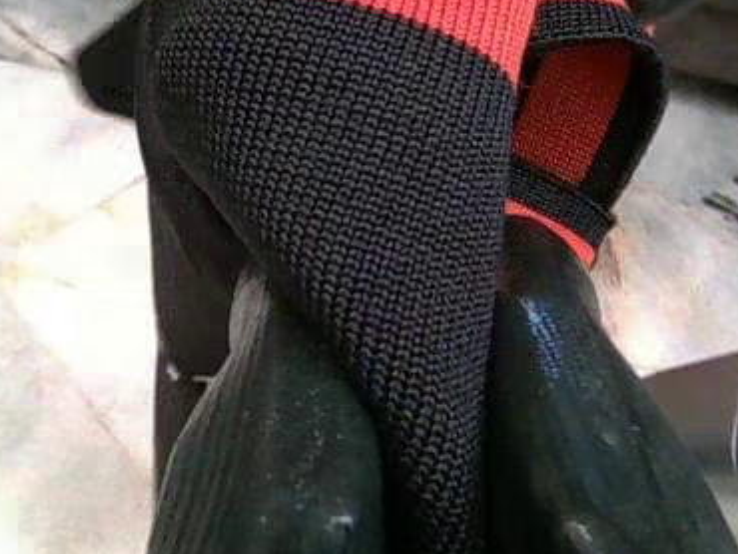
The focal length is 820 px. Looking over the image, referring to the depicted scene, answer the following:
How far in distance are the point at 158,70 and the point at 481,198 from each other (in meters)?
0.03

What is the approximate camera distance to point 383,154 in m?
0.07

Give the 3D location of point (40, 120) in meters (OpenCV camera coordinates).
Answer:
(-0.388, -0.185, 0.923)

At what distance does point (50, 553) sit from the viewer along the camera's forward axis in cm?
73.7

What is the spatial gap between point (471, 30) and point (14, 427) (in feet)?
2.62

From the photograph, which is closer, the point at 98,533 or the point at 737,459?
the point at 737,459

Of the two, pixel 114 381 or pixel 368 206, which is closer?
pixel 368 206

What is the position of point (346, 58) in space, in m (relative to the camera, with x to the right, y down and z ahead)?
(-0.002, -0.019, 0.068)

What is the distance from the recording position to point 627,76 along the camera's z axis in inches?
4.17

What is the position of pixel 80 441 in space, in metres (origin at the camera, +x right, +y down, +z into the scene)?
(-0.280, 0.159, 0.784)

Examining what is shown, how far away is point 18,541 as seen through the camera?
0.73m

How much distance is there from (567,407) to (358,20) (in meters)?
0.04

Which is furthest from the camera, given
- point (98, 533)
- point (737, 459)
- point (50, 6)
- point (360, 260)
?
point (50, 6)

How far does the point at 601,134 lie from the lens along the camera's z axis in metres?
0.11

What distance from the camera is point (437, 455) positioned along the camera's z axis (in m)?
0.06

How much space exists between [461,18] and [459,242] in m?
0.02

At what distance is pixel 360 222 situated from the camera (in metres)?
0.07

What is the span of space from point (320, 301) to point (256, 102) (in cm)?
1.8

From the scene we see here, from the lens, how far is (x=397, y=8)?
0.07 metres

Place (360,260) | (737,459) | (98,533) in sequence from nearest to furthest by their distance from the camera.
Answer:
(360,260)
(737,459)
(98,533)

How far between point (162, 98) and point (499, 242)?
3.4 cm

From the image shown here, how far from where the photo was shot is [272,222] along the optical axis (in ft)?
0.22
